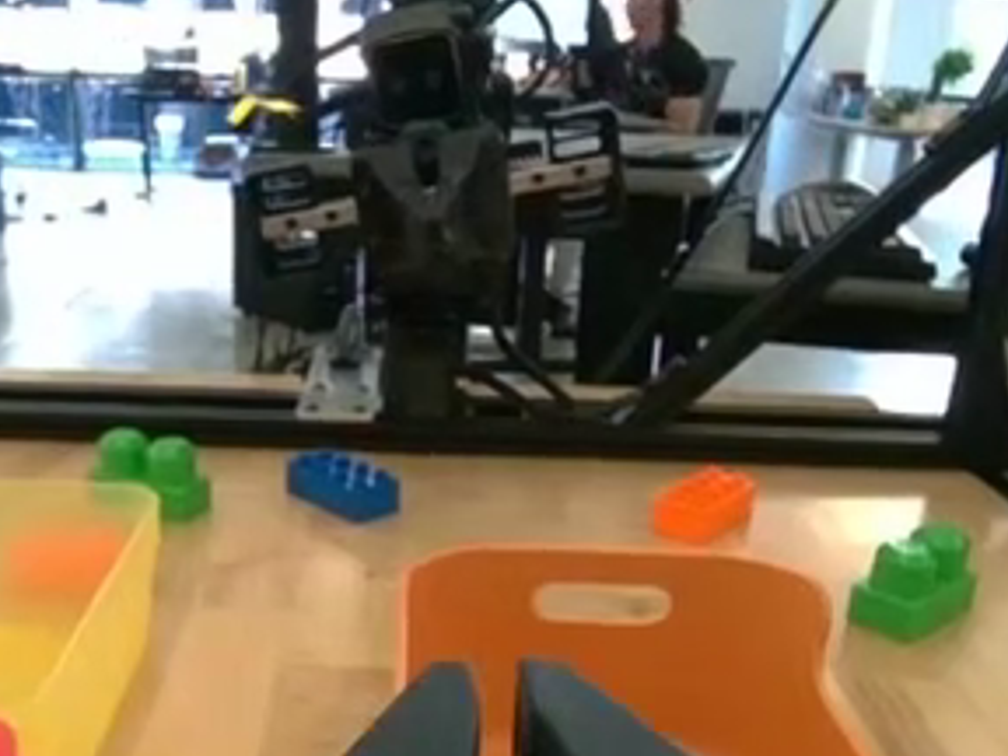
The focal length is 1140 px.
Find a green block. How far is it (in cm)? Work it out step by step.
Position in the image: (915, 596)
Edge pixels: (894, 544), (933, 630)
Size in pixels = √((933 − 894)² + (630 − 544)²) = 94 px
Physical size ≈ 4.3 cm
Depth = focal length × physical size ÷ size in pixels = 1140 × 4.3 ÷ 94 = 52.1 cm
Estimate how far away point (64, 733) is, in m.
0.36
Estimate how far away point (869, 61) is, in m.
4.78
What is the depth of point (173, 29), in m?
4.79
